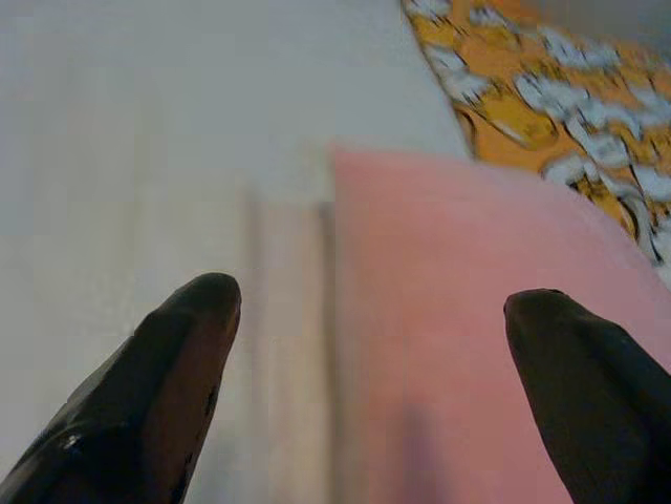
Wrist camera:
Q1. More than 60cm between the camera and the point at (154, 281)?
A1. No

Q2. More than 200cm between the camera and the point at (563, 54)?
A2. No

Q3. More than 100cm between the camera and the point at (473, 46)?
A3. No

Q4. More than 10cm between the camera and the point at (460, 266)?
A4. Yes

